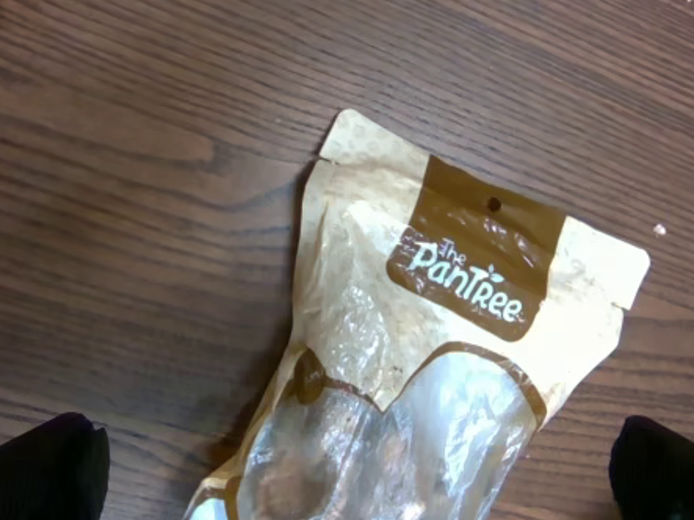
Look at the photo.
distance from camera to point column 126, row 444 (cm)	22
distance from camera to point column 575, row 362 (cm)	23
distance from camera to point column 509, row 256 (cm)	22
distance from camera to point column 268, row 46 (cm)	21
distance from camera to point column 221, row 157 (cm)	21
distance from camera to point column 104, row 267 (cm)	21
